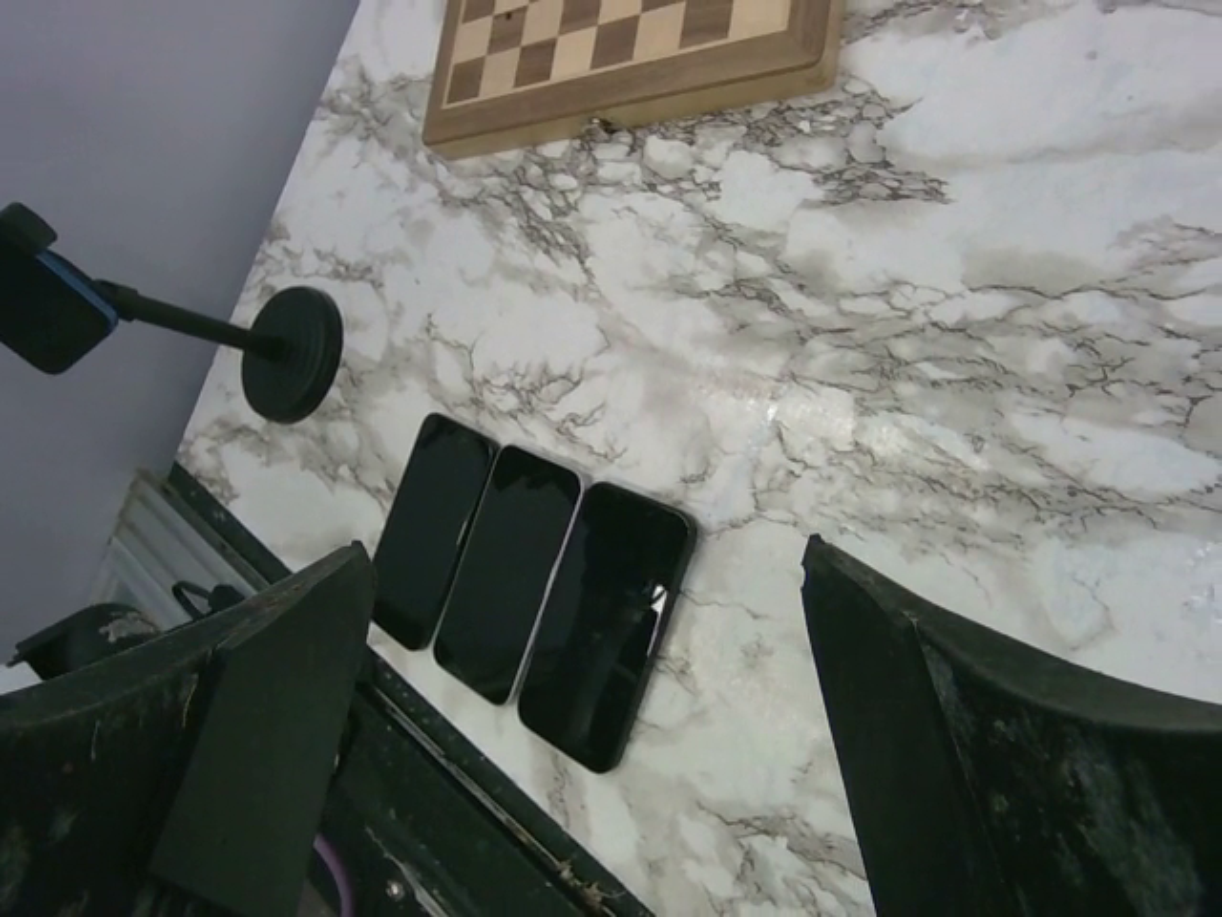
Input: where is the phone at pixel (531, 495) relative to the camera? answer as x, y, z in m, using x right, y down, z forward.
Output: (-0.050, 0.019, 0.442)
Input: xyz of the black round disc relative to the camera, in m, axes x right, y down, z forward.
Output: (-0.256, -0.062, 0.581)
